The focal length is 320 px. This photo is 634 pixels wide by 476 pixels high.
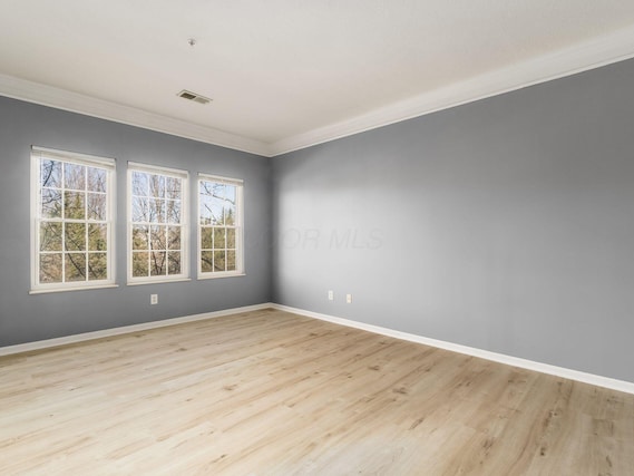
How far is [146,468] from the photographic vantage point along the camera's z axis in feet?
5.40

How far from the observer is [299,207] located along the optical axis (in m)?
5.21

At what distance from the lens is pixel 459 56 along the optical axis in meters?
2.91

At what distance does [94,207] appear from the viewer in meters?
3.88

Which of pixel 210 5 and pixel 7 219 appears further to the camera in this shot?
pixel 7 219

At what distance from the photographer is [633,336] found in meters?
2.58

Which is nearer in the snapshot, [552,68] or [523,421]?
[523,421]

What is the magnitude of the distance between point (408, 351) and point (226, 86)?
3.44m

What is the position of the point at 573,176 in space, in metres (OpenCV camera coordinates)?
(2.23, -0.54, 2.84)

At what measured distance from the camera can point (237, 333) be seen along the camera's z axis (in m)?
4.02

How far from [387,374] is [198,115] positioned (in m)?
3.84

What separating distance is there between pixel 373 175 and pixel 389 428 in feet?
9.95

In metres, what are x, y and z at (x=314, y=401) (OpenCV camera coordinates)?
(-0.02, 1.20, 2.37)

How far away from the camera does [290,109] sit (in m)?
4.08

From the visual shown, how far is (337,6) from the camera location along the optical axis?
7.41 feet

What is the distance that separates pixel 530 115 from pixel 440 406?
107 inches

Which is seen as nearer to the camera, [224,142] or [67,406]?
[67,406]

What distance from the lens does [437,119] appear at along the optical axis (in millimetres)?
3694

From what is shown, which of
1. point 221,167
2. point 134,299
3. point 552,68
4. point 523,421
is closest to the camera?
point 523,421

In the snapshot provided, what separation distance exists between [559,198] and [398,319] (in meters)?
2.07

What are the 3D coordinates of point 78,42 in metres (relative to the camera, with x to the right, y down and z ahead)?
(-1.98, -1.62, 2.64)

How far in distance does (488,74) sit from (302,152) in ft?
9.09

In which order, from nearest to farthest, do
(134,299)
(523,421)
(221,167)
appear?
(523,421), (134,299), (221,167)
